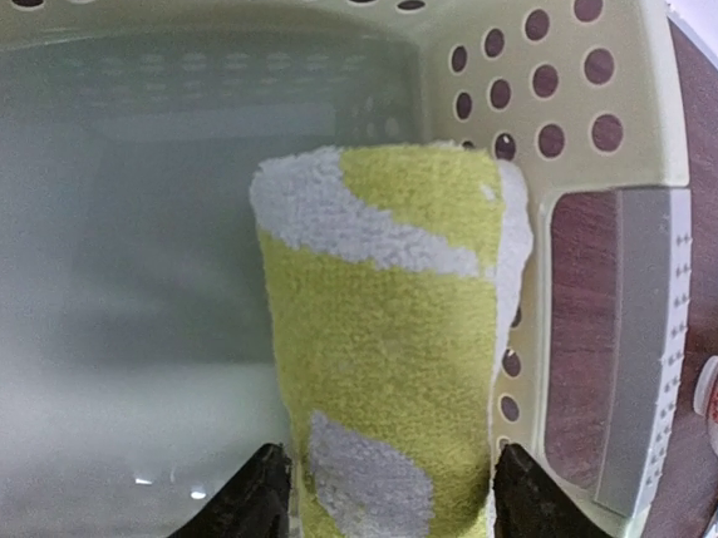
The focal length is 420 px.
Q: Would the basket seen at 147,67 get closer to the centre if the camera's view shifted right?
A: no
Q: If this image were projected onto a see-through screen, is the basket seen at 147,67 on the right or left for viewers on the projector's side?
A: left
